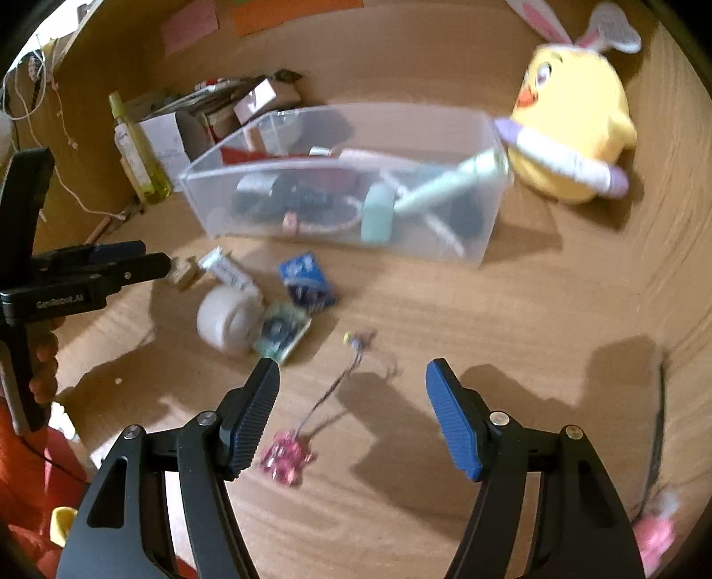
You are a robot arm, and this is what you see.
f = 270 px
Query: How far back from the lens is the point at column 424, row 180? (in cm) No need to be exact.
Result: 14 centimetres.
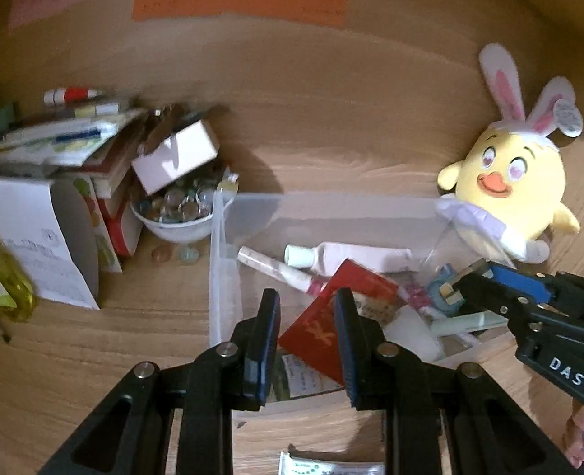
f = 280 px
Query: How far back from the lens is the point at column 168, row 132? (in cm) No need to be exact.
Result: 20 centimetres.
